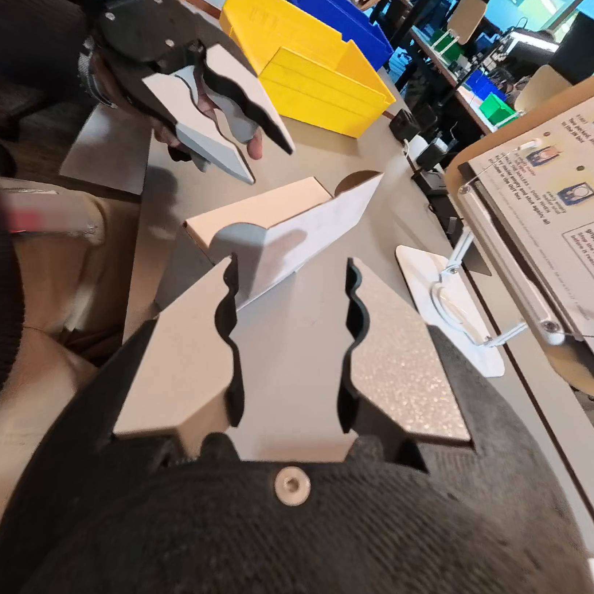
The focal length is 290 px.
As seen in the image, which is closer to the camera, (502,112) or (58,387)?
(58,387)

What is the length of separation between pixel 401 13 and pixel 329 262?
4.221 m

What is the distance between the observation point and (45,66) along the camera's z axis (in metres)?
0.250

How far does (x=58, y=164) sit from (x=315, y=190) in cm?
125.8

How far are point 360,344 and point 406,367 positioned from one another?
13mm

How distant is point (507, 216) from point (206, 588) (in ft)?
1.387

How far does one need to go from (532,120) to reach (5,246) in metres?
0.588

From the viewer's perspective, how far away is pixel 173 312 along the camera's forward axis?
9.4cm

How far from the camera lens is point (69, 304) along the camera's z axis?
12.01 inches

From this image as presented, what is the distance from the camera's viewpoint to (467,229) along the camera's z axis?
1.378 feet

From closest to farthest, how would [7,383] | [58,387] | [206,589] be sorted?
[206,589], [7,383], [58,387]

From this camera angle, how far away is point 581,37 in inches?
55.55

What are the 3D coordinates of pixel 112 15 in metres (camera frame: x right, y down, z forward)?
(-0.132, -0.201, 0.198)

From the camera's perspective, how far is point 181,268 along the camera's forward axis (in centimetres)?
20.1

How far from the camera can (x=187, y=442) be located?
0.065 metres

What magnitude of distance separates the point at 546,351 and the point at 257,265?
319 mm

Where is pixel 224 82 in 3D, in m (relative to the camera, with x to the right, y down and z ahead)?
(-0.057, -0.169, 0.222)

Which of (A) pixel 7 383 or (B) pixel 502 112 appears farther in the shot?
(B) pixel 502 112

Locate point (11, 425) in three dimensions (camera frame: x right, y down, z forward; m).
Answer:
(-0.222, 0.099, 0.231)

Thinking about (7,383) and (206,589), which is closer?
(206,589)

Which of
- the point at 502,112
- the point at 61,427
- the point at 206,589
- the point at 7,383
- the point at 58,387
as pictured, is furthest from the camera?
the point at 502,112

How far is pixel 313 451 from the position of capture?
0.860 feet

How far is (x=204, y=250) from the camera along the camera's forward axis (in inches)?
6.99
